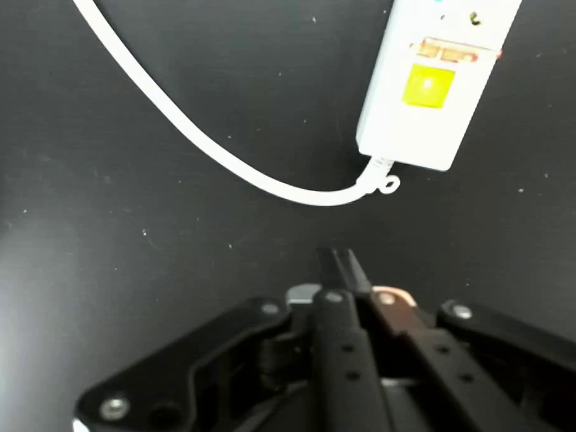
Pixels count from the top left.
I'm about to grab the yellow switch at (x=429, y=83). How wide is it?
2.0 cm wide.
What distance is the long white power strip at (x=378, y=112) from the camera at?
Looks like 23.8 cm.
